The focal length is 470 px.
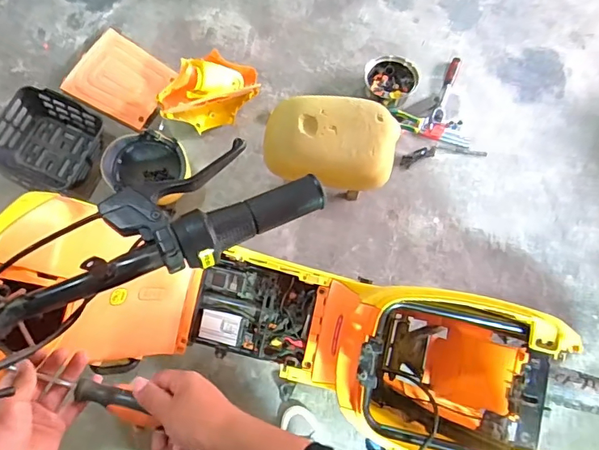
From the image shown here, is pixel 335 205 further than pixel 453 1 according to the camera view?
No

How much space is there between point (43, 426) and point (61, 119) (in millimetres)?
1239

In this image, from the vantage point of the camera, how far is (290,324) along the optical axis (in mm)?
1103

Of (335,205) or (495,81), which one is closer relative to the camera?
(335,205)

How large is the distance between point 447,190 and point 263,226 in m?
1.123

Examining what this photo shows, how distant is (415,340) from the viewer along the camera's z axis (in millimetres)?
1082

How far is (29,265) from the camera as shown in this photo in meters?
0.520

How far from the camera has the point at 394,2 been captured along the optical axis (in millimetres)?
1644

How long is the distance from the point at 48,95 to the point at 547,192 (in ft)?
5.113

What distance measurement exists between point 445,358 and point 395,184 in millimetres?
576

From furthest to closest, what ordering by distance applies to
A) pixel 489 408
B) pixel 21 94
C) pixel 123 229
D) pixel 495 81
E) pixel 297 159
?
pixel 495 81 → pixel 21 94 → pixel 297 159 → pixel 489 408 → pixel 123 229

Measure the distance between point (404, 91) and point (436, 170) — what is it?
0.871 ft

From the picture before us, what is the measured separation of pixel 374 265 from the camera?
1399mm

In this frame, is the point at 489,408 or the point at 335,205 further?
the point at 335,205

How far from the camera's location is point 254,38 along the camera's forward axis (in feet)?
5.229

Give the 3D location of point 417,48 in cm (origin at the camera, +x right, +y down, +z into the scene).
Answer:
(39.5, -59.4, 160.7)

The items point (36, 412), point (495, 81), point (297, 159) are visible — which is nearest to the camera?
point (36, 412)

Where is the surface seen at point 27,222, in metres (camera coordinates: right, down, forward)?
(-0.308, -0.002, 0.515)

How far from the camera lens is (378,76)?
59.86 inches

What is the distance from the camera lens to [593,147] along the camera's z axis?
151.0cm

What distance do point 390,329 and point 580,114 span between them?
976 millimetres

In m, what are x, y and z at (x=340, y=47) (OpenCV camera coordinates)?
(0.137, -0.596, 1.589)

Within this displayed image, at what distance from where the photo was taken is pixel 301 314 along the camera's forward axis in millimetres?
1106
